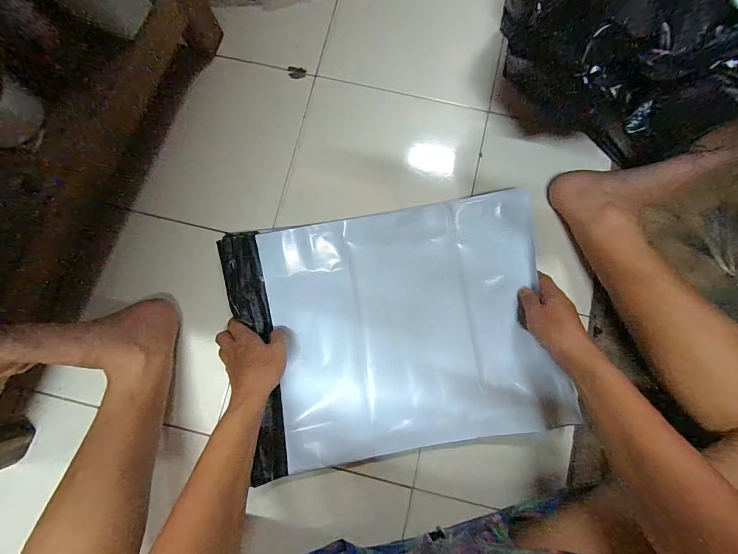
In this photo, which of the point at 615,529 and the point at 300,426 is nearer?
the point at 615,529

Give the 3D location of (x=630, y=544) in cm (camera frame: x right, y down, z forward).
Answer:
(26.4, 26.9, 32.9)

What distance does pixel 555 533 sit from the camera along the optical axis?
36.5 centimetres

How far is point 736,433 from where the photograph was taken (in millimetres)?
335

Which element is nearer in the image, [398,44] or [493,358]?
[493,358]

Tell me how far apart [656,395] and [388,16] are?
72.6 cm

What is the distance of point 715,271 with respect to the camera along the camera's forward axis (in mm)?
495

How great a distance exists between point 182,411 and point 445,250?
1.501 feet

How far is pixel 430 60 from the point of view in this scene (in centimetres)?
58.6

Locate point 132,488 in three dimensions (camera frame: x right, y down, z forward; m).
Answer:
(-0.279, 0.250, 0.390)

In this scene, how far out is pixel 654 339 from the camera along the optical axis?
1.323 ft

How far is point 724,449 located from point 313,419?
468mm

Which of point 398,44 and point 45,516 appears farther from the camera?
point 398,44

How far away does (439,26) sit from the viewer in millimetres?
590

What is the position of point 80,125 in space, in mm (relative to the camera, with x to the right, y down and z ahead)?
(-394, -207, 450)

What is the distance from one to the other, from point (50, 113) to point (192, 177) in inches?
8.19

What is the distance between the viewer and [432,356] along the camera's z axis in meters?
0.481

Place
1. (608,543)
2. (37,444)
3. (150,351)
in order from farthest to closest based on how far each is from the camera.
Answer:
(37,444), (150,351), (608,543)

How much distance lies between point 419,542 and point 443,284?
32.5cm

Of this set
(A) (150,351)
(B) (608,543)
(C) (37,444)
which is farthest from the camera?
(C) (37,444)

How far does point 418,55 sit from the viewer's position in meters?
0.588

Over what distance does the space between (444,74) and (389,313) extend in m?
0.437

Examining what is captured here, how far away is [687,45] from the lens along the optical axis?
30.5 cm
